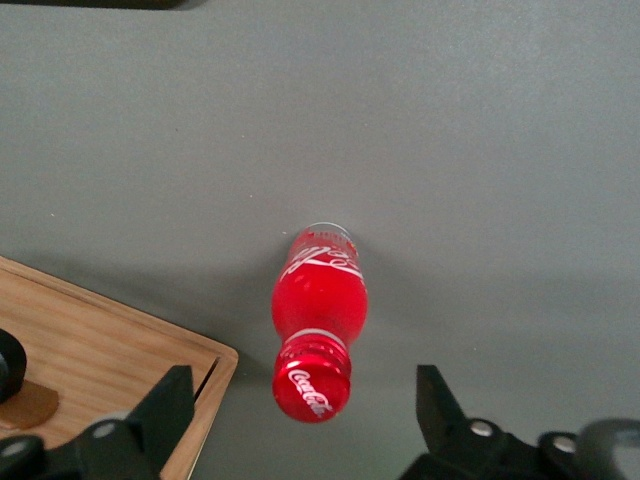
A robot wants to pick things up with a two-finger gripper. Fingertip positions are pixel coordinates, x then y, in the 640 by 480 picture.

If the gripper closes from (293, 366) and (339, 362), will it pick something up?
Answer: No

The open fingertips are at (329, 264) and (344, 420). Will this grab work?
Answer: Yes

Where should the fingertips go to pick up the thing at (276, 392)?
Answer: [[261, 306], [377, 363]]

